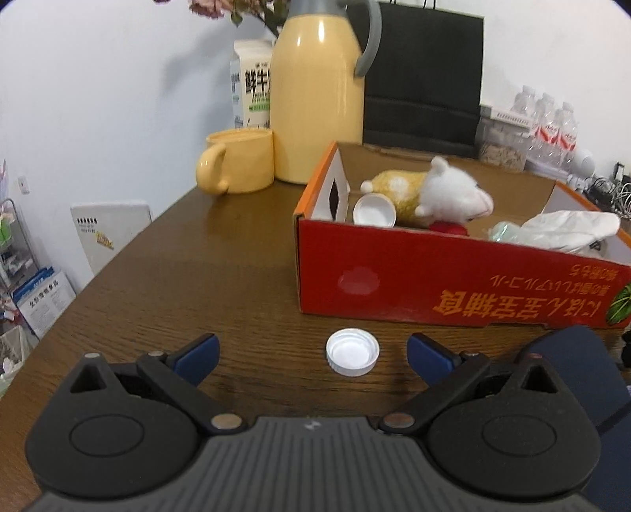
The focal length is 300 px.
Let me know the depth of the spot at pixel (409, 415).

6.1 centimetres

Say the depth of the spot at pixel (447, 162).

32.4 centimetres

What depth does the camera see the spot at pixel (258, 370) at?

15.8 centimetres

